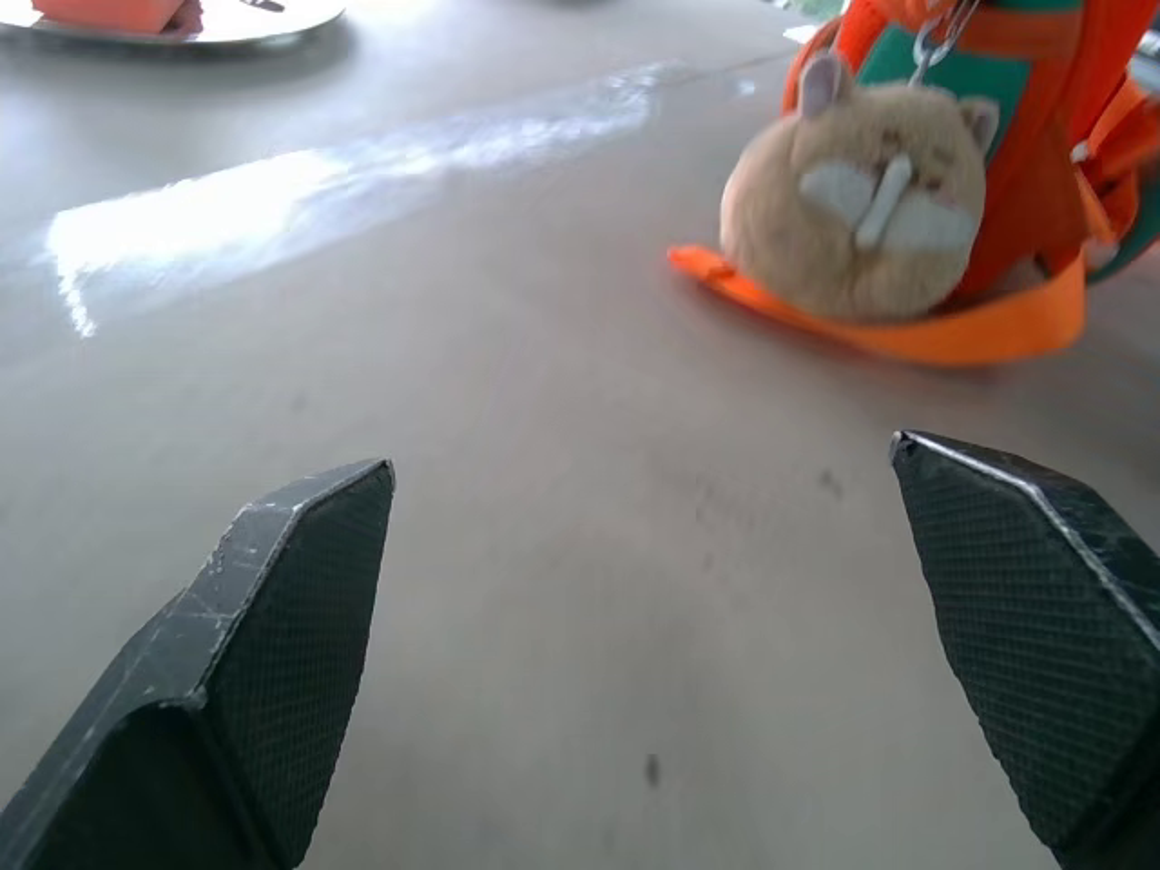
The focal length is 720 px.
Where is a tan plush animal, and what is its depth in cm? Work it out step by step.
Pixel: (852, 209)
Edge pixels: (742, 158), (978, 231)
Apparent size = sqrt((978 - 742)^2 + (231 - 158)^2) = 247 px
True size ≈ 7.4 cm
Distance = focal length * true size / apparent size = 720 * 7.4 / 247 = 21.6 cm
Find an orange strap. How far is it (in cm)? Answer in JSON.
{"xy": [1037, 321], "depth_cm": 23.1}
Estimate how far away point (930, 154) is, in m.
0.20
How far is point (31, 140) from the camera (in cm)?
24.6
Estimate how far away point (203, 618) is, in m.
0.06
